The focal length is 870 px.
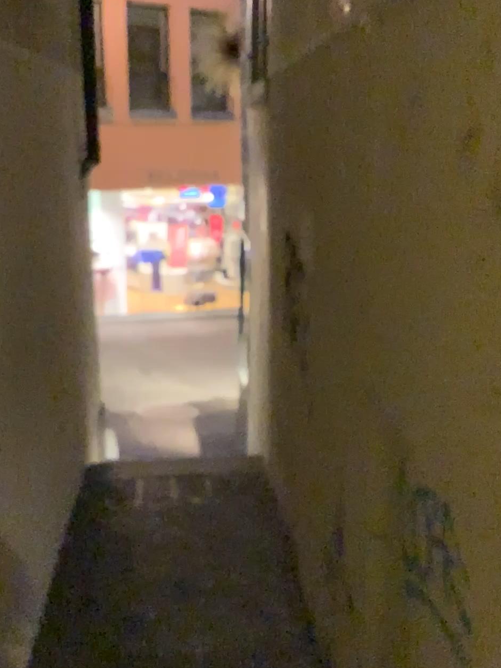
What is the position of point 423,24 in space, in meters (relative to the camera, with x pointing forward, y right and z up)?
(1.94, 0.39, 0.70)

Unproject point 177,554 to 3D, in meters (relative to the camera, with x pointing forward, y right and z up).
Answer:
(4.90, -0.41, -1.24)

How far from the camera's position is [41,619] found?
13.6ft

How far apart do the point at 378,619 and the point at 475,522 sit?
1110mm

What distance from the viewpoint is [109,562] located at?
15.8ft

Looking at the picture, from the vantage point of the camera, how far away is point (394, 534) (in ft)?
8.18

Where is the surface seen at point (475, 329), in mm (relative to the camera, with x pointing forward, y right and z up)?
(1697, 445, 8)

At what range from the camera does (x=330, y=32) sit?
10.0 ft

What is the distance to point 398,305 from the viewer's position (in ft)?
7.39

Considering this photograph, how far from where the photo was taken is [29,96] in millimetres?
4274

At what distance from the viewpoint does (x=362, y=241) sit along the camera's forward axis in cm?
263

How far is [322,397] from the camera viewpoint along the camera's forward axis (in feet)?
11.3

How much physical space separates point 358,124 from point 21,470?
221 centimetres

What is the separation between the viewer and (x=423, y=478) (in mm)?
2130

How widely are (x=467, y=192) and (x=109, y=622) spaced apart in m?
3.13
